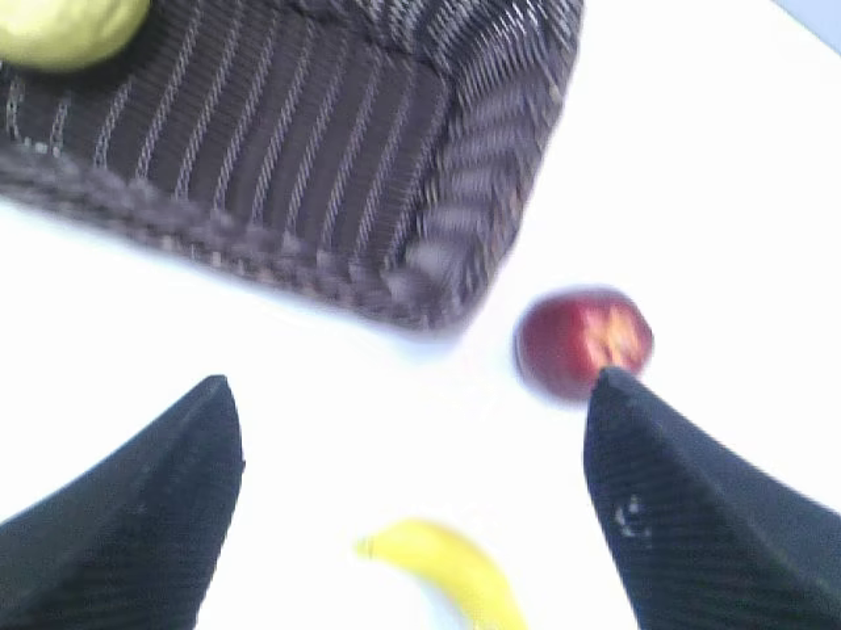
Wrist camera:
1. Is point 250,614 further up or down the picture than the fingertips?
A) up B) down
B)
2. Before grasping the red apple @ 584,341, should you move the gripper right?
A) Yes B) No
A)
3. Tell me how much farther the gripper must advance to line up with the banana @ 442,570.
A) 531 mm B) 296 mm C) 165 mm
C)
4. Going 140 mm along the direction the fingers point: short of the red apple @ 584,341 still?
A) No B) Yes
B)
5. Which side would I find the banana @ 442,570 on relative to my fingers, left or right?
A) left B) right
B)
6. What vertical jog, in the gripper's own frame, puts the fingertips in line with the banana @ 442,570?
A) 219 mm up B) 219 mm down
B)
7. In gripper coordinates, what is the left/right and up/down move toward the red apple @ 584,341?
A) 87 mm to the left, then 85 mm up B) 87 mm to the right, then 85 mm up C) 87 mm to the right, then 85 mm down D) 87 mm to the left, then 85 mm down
C)
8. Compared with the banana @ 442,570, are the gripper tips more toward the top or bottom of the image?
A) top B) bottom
A)
